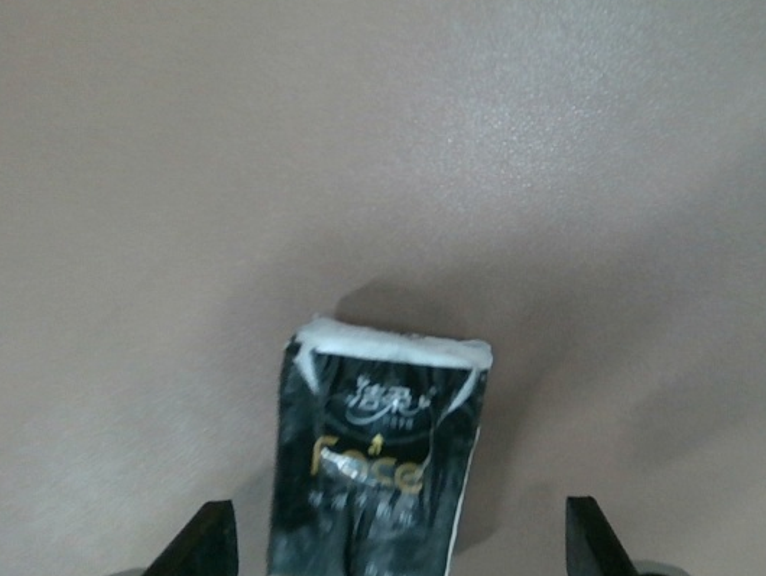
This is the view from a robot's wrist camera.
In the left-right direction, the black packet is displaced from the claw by 5 millimeters left.
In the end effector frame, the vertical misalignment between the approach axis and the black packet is 28 millimeters up.
